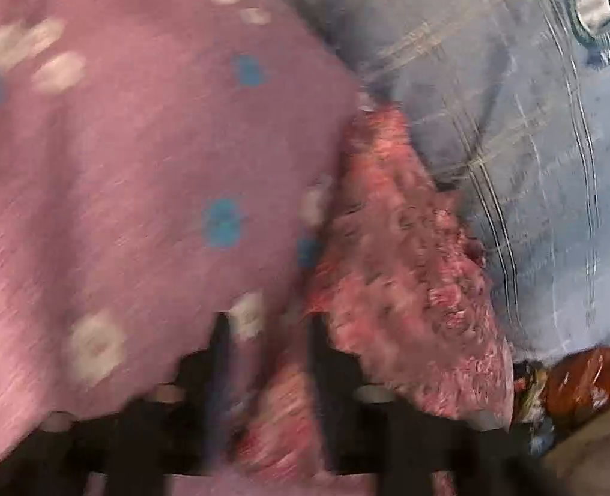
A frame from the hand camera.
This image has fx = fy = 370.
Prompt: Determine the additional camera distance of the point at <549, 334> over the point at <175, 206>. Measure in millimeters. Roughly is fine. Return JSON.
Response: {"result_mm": 401}

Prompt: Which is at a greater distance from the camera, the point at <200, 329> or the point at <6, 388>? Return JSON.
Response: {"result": "point at <200, 329>"}

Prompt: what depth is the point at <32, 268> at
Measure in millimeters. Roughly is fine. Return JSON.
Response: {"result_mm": 104}

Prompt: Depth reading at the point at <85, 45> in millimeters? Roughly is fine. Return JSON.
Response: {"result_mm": 123}

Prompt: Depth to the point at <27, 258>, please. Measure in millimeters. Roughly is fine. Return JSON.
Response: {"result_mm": 103}

